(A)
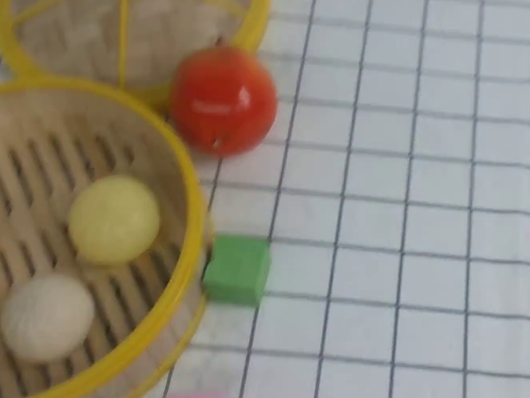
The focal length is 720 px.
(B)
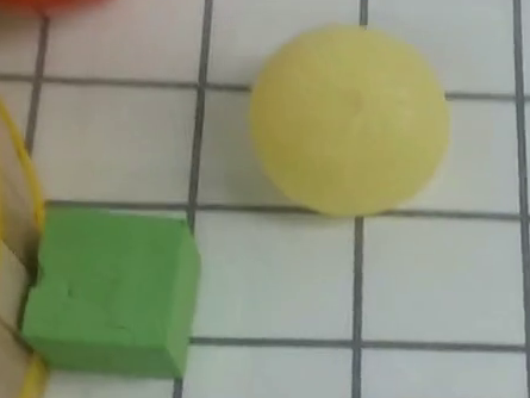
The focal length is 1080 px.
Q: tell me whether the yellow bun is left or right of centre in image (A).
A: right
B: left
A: B: left
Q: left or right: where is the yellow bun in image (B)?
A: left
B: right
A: B: right
